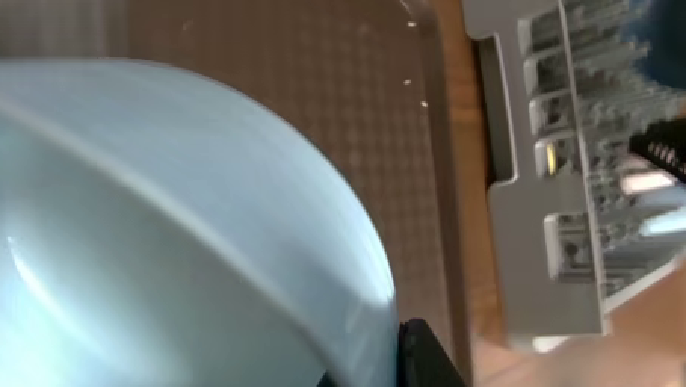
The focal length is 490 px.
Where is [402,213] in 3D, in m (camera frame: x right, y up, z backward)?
(0.050, -0.016, -0.401)

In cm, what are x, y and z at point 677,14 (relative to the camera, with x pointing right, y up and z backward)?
(43.6, 23.3, -58.7)

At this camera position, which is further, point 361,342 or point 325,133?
point 325,133

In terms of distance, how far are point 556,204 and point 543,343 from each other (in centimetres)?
13.8

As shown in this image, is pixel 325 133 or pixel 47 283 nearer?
pixel 47 283

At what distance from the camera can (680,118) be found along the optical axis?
33.7 centimetres

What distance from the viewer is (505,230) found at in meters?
0.473

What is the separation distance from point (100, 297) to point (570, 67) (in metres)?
0.412

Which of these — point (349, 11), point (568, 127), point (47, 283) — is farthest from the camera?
point (568, 127)

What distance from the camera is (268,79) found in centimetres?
33.2

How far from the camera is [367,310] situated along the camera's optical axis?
0.264 feet

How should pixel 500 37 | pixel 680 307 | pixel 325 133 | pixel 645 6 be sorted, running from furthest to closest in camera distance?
1. pixel 680 307
2. pixel 645 6
3. pixel 500 37
4. pixel 325 133

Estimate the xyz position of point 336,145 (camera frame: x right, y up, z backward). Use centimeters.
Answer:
(-0.4, 3.5, -36.3)

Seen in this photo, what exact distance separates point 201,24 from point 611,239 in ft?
1.783

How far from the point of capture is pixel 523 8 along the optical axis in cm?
43.9

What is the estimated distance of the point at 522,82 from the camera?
0.448 meters

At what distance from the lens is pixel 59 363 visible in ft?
0.411

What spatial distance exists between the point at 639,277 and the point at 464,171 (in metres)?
0.258

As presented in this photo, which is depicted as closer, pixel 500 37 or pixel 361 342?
pixel 361 342

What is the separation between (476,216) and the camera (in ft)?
1.537

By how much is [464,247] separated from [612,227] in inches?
11.13

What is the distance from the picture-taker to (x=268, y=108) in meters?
0.330

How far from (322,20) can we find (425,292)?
23.2 centimetres
